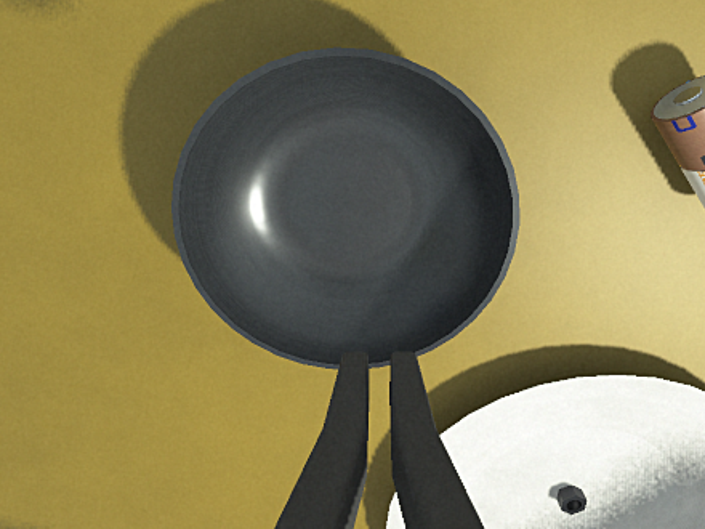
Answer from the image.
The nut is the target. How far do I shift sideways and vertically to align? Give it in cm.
12.7 cm right, 21.9 cm down
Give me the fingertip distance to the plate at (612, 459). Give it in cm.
29.0 cm
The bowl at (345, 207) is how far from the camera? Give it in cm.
24.6 cm
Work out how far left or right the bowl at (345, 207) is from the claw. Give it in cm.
1.7 cm left
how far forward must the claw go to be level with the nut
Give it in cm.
14.4 cm
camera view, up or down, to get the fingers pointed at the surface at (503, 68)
up
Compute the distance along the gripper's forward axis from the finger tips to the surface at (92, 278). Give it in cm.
15.1 cm
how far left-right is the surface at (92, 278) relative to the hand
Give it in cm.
15.9 cm left
